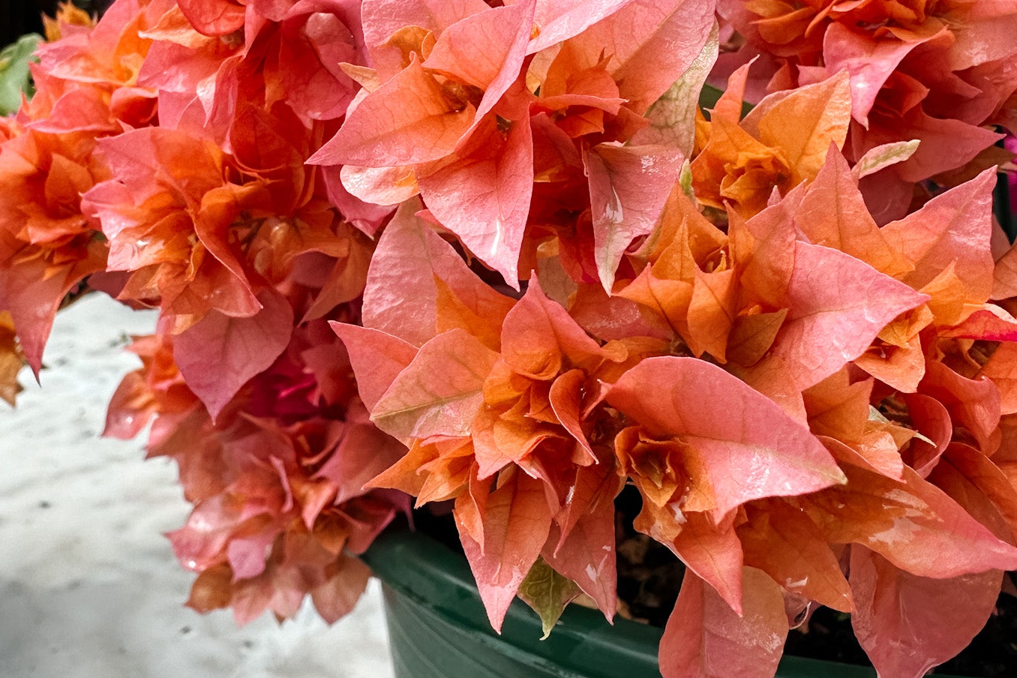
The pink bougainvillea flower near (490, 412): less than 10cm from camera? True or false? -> false
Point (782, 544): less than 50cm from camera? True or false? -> true
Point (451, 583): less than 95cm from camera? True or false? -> true
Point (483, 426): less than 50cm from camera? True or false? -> true
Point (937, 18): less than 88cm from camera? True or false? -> true
